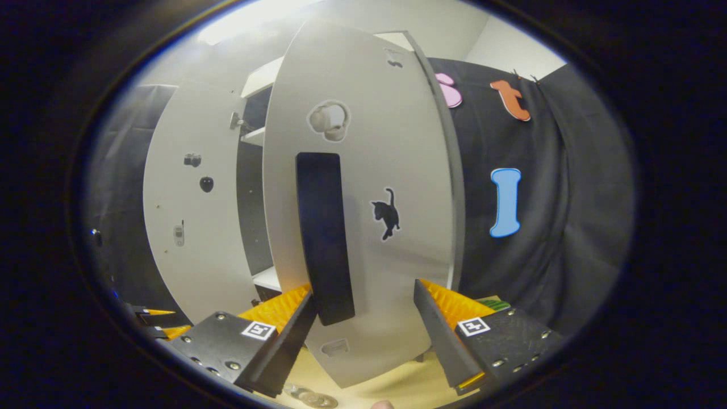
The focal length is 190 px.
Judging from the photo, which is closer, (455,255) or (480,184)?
(455,255)

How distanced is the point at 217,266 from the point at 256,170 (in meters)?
0.34

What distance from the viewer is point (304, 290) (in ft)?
0.41

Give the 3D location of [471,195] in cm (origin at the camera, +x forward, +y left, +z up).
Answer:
(60.9, -41.1, 6.0)

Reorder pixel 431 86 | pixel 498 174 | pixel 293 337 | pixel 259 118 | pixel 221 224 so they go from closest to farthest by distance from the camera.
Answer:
pixel 293 337, pixel 431 86, pixel 221 224, pixel 259 118, pixel 498 174

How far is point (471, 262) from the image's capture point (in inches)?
24.79

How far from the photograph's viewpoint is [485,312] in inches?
2.98

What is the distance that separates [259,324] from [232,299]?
1.384ft

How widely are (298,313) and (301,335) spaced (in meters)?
0.02

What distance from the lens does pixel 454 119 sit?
58.5cm

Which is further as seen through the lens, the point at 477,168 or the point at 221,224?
the point at 477,168

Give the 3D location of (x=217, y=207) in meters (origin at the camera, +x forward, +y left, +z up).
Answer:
(0.327, 0.351, 0.005)

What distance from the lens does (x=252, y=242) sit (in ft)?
1.49

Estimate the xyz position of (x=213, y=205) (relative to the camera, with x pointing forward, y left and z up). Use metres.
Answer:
(0.317, 0.354, 0.008)

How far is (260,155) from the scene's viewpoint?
506mm

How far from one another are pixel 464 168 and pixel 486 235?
0.32m

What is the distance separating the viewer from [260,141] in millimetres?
461

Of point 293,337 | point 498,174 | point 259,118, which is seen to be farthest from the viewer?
point 498,174

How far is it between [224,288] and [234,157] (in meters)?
0.39

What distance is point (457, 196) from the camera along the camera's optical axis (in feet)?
0.82

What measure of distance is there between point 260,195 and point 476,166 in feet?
2.56

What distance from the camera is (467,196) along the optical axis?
615 mm
